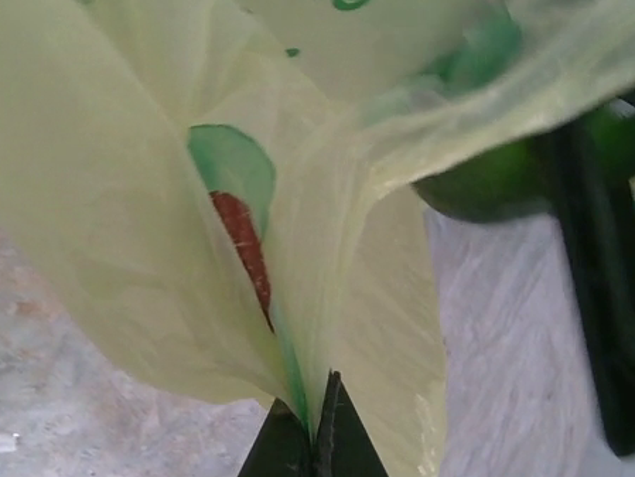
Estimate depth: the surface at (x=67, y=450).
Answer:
About 24.3 cm.
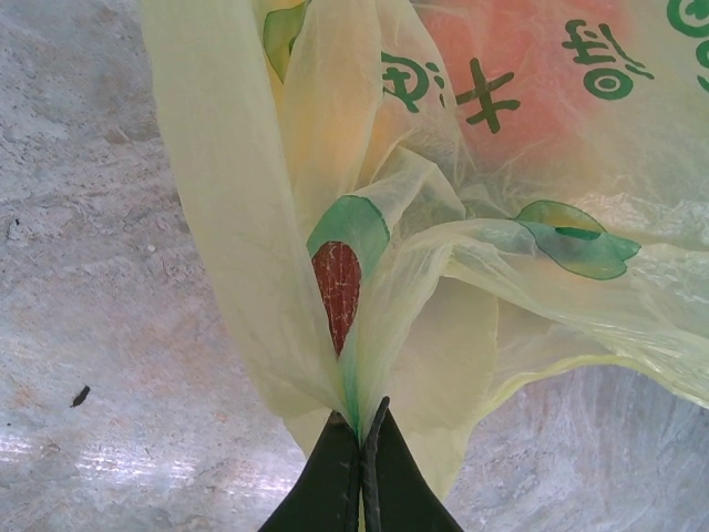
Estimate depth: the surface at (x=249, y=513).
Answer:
About 21.5 cm.
